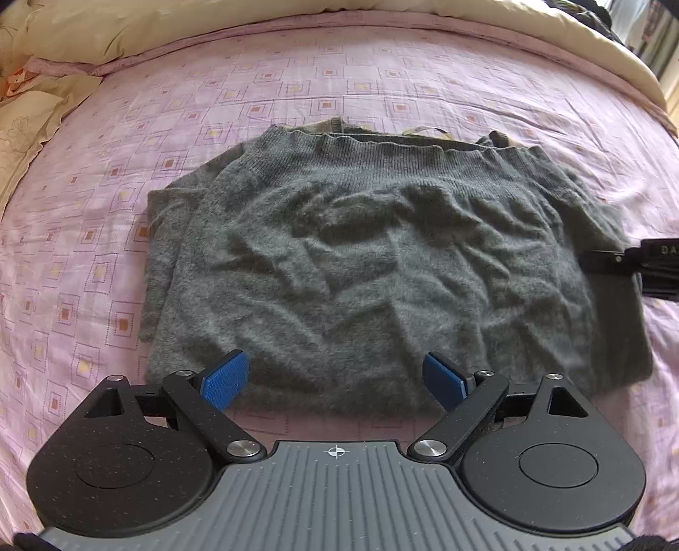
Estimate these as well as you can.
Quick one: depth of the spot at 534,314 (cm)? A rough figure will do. That's 20 centimetres.
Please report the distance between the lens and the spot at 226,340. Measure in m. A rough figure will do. The depth is 0.19 metres.
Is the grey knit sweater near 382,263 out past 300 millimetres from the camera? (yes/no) no
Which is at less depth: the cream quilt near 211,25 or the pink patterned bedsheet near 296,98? The pink patterned bedsheet is closer.
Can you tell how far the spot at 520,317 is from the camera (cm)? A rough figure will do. That's 20 centimetres.
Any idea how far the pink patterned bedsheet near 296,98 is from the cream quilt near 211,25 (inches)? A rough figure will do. 13 inches or so.
